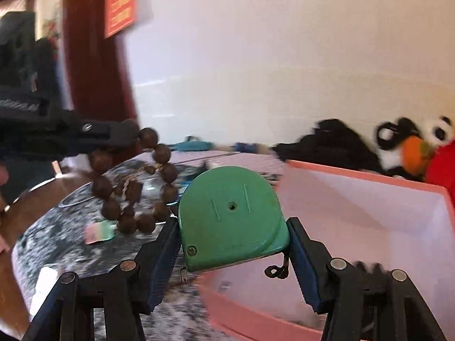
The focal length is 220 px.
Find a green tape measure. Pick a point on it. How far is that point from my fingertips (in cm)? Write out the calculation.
Where the fingertips would meet: at (234, 227), depth ≈ 12.9 cm
Green tape measure: at (233, 212), depth ≈ 10.6 cm
Ahead = object depth − fingertip depth = 10.6 − 12.9 = -2.3 cm
Right of the fingertips ≈ -0.1 cm
Down from the fingertips ≈ -1.4 cm
Straight-line distance = √(ahead² + right² + down²) = √((-2.3)² + (-0.1)² + (-1.4)²) = 2.7 cm
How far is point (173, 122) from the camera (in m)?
1.05
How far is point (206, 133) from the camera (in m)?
0.98
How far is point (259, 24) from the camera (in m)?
0.67
